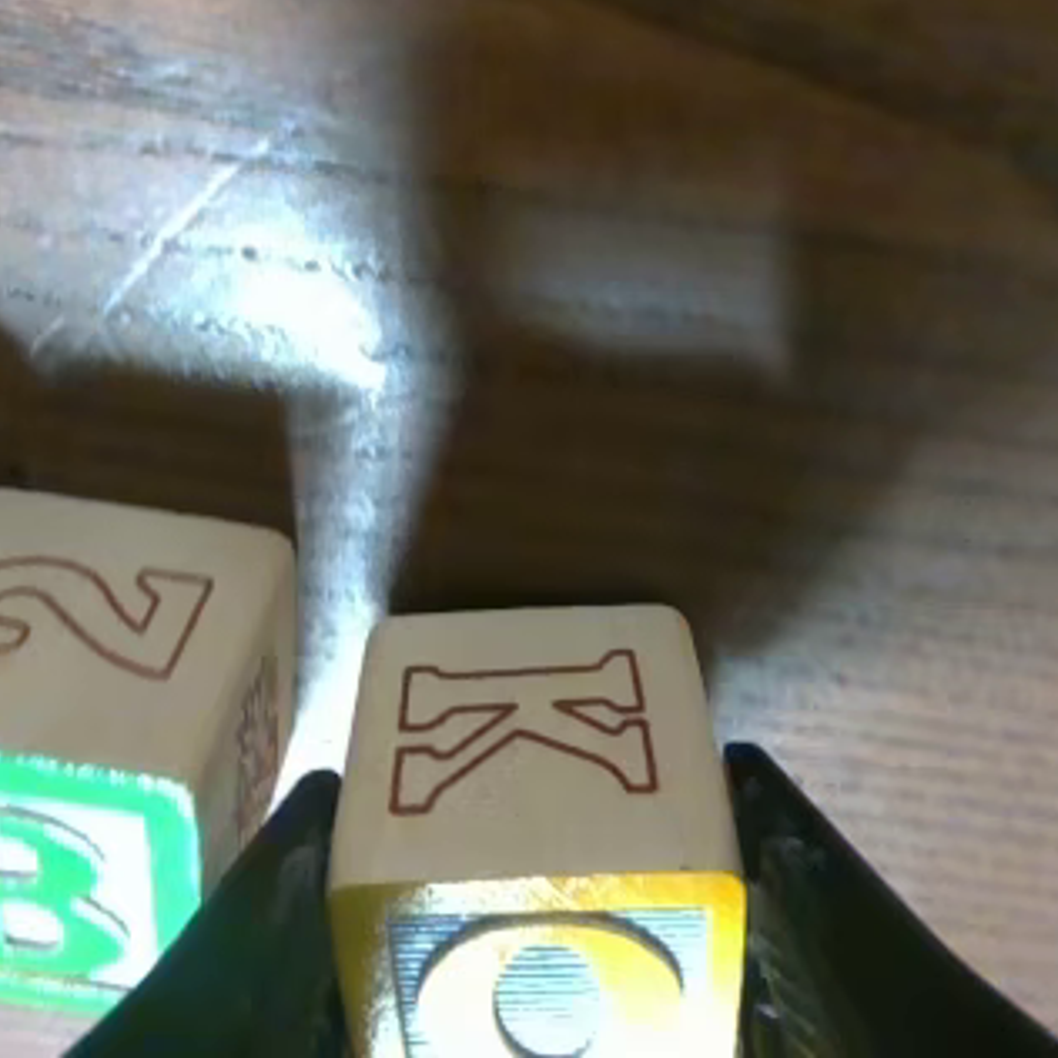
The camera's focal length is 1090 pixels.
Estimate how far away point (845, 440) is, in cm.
9.2
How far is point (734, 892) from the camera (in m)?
0.075
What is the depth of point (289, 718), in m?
0.108
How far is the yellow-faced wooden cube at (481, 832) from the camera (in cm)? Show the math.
True size ≈ 2.8 cm
Opposite edges: (336, 832), (731, 832)
Size in the image = 731 - 336 = 395 px
Distance from the camera = focal length × true size / size in the image = 1090 × 2.8 / 395 = 7.7 cm
